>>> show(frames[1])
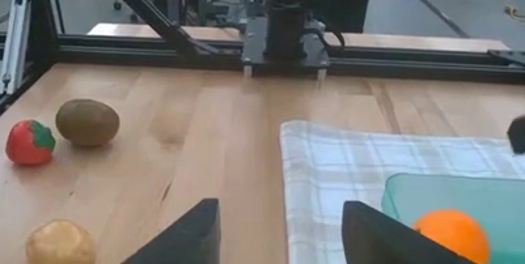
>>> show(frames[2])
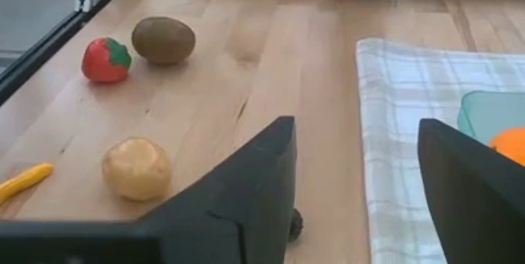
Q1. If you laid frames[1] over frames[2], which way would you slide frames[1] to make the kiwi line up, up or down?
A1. Up

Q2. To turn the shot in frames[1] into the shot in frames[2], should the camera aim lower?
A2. Yes

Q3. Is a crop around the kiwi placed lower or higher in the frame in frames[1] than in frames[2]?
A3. Lower

